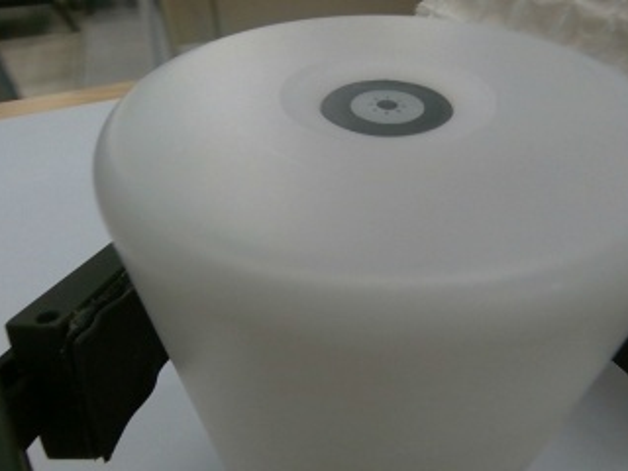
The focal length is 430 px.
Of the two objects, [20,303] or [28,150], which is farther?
[28,150]

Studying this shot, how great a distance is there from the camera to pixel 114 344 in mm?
70

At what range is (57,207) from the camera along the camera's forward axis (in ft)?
0.822

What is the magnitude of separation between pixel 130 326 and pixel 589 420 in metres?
0.158

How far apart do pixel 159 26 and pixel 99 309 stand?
1.701 metres

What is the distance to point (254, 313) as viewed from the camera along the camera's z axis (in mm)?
43

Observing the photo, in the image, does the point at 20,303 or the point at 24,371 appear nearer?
the point at 24,371

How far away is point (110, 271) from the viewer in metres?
0.072

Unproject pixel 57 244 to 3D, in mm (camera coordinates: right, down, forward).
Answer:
(-132, 5, 227)

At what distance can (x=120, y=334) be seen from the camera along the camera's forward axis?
7.0cm

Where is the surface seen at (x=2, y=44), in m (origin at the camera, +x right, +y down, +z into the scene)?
(-1.826, -1.127, 2.603)

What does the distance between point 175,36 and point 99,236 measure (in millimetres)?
1473

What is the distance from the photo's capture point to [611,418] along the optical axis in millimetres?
147

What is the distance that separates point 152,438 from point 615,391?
170mm

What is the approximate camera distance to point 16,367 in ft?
0.213

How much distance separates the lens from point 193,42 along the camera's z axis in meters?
1.500

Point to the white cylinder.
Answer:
(393, 256)
